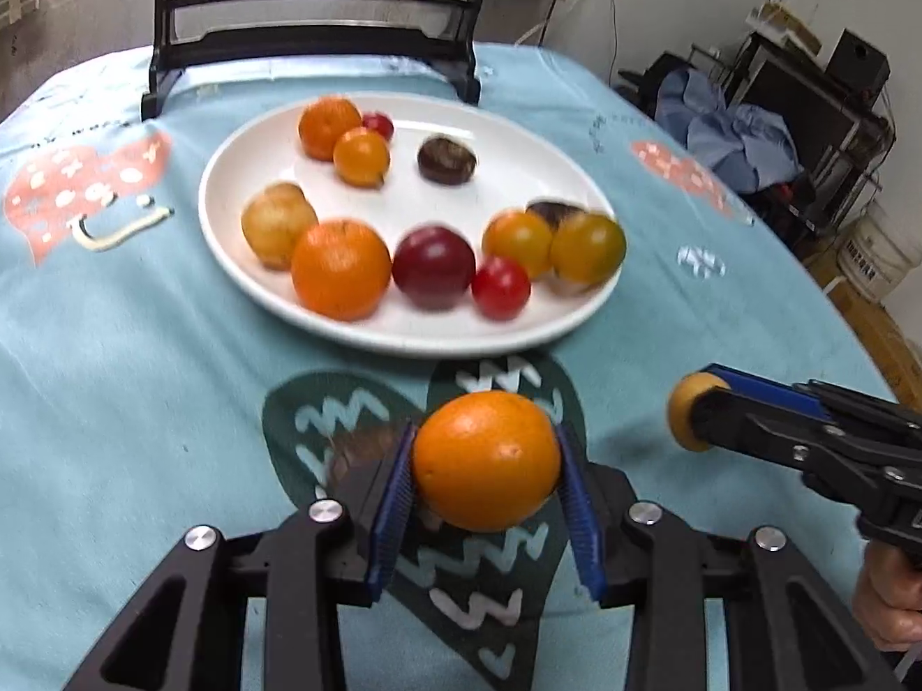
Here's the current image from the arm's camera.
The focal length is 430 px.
How wide do my fingers need to spread to hold the orange at (485, 453)? [centimeters]
Answer: Approximately 3.7cm
how far between the plate at (520, 170) and the orange at (485, 453)
[centimeters]
Answer: Approximately 27.0cm
Tell me which of the orange at (485, 453) and the plate at (520, 170) sits nearer to the lens.
Answer: The orange
Tell me the distance from the camera to the dark brown wrinkled fruit at (447, 160). [centimeters]
Answer: Approximately 27.8cm
